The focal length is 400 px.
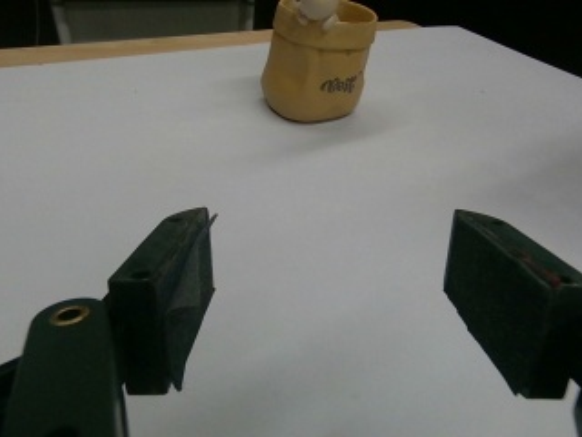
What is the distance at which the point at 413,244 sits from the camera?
23.2 centimetres

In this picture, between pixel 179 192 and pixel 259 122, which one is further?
pixel 259 122

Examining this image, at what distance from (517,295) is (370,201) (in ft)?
0.615

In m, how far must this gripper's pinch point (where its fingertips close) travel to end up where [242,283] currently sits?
0.091

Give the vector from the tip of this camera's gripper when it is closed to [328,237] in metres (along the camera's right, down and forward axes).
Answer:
(0.012, 0.003, 0.114)

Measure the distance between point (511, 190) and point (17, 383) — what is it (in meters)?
0.314

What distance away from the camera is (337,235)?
0.754 feet

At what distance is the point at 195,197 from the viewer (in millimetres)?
238

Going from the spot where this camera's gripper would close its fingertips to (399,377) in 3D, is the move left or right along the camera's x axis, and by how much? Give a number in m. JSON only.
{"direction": "right", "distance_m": 0.037}

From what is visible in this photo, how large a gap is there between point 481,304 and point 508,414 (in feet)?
0.366

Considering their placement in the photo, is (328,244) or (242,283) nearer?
(242,283)

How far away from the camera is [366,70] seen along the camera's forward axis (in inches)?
17.09

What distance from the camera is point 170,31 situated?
1632 mm

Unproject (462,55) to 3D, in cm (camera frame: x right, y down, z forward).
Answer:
(22.7, -21.5, 51.8)

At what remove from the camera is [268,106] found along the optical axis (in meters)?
0.340

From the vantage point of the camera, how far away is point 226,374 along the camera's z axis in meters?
0.159

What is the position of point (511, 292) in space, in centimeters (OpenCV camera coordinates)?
(4.2, 1.4, 7.4)

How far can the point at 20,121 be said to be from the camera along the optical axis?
0.273m

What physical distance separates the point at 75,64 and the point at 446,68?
402mm

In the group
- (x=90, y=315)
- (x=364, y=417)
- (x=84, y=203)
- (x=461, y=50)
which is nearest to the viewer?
(x=90, y=315)

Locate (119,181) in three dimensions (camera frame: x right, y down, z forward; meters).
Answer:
(-0.104, -0.023, 0.240)

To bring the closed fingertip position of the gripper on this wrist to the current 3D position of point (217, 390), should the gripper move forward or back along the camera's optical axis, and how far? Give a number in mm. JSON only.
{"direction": "forward", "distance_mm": 40}

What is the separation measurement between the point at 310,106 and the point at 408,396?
220 mm

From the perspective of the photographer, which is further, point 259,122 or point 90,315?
point 259,122

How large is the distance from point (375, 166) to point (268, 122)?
94mm

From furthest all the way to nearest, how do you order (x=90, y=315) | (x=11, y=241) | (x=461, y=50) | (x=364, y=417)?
(x=461, y=50)
(x=11, y=241)
(x=364, y=417)
(x=90, y=315)

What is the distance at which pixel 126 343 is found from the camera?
7.3cm
